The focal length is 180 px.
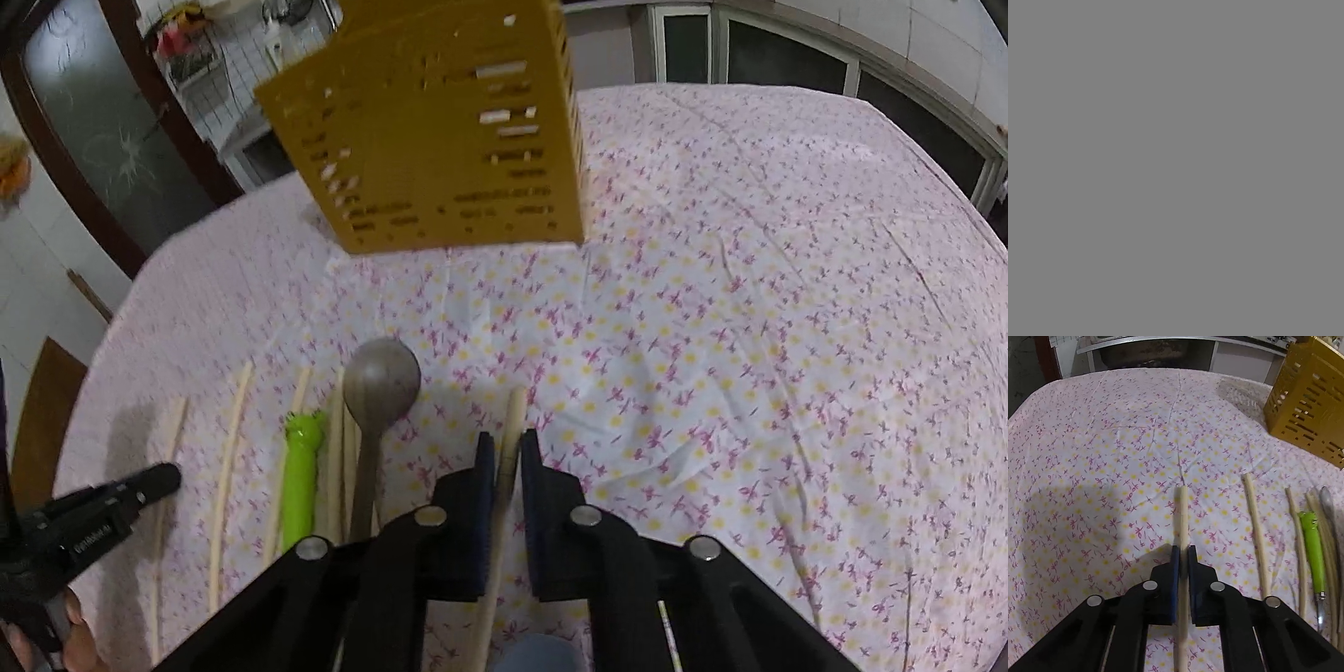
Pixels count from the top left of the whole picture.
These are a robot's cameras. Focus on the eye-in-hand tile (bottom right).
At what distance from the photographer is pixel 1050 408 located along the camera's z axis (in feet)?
0.672

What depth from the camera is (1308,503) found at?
15.5cm

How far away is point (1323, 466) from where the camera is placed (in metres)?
0.185

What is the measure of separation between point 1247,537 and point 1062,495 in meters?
0.165

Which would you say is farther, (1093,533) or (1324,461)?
(1324,461)

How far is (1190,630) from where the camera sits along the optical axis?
102mm

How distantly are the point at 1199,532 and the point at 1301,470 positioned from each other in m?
0.151

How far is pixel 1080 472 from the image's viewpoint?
5.93 inches

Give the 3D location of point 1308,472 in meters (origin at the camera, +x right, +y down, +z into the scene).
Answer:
(0.162, -0.040, 0.175)

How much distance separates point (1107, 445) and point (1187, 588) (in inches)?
5.97

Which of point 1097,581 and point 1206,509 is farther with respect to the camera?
point 1206,509

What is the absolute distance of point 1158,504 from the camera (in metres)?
0.142

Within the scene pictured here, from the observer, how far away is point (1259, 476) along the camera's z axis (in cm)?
16.4

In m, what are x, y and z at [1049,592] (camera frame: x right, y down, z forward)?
(-0.100, 0.068, 0.101)

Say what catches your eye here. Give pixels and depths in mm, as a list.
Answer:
- chopstick [1182,520]: 137 mm
- floral tabletop [1082,485]: 145 mm

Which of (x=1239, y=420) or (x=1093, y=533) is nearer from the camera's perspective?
(x=1093, y=533)

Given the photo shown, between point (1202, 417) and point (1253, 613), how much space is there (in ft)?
0.664

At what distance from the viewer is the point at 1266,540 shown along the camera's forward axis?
0.135 m
